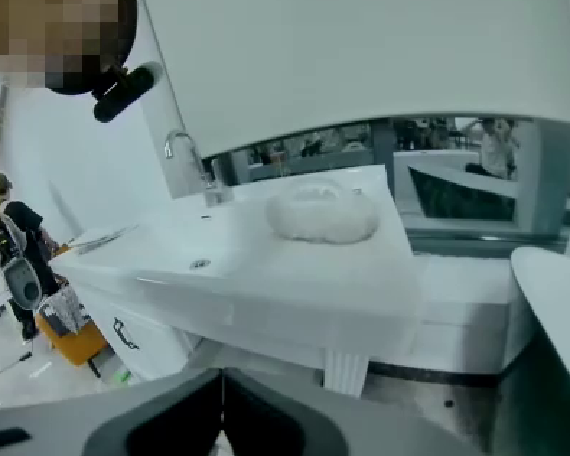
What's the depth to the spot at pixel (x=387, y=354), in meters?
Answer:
0.160 meters
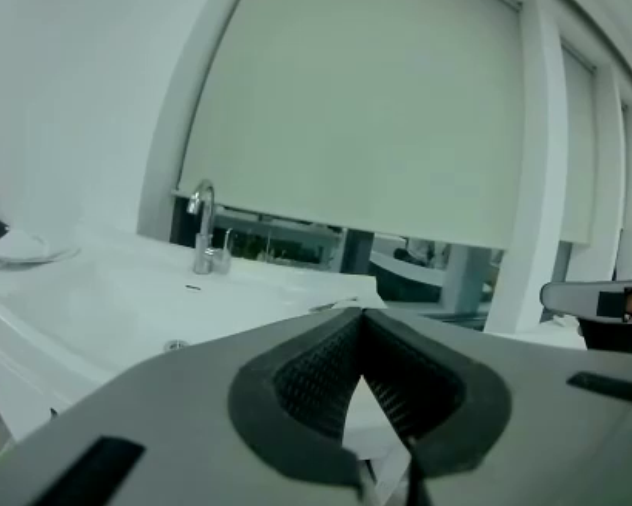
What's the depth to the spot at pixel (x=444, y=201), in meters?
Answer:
0.875 meters
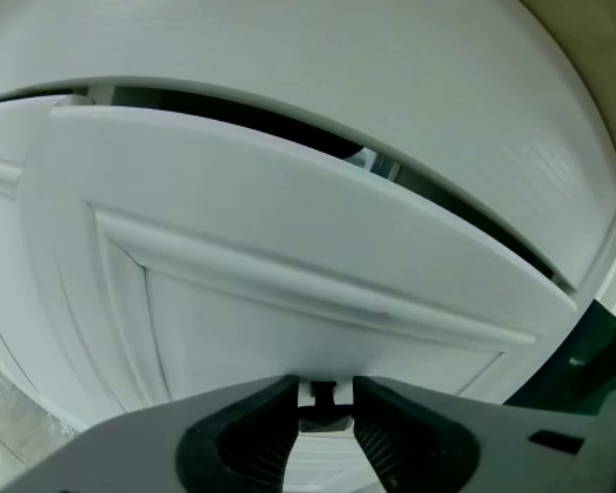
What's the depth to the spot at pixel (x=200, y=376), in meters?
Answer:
0.092 meters
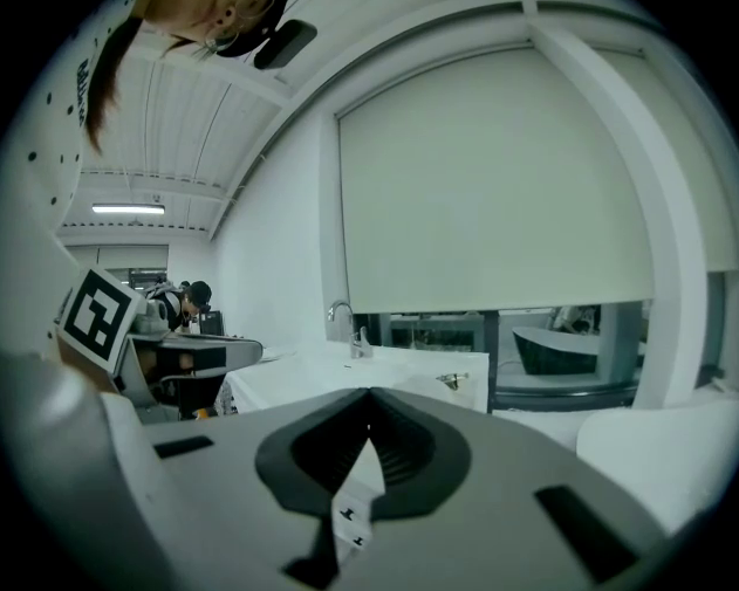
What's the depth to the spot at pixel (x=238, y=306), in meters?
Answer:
1.876 meters
